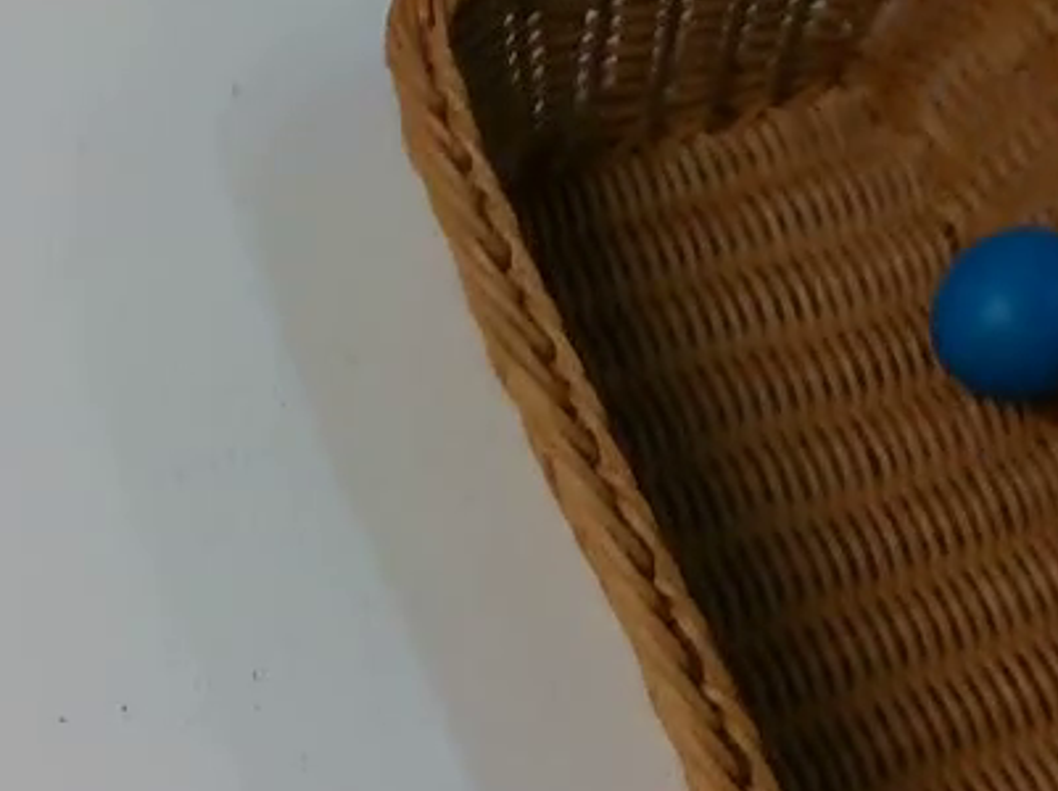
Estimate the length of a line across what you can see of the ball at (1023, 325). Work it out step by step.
Real size ≈ 4.6 cm
Edge pixels: (1023, 228), (1023, 404)
Size in the image = 404 - 228 = 176 px
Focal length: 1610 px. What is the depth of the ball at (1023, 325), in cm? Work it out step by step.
Distance = focal length * real size / size in the image = 1610 * 4.6 / 176 = 42.1 cm
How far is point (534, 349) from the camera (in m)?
0.355
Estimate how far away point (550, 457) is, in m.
0.351
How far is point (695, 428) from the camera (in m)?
0.423
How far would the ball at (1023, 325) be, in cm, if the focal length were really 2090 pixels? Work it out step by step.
Distance = focal length * real size / size in the image = 2090 * 4.6 / 176 = 54.6 cm
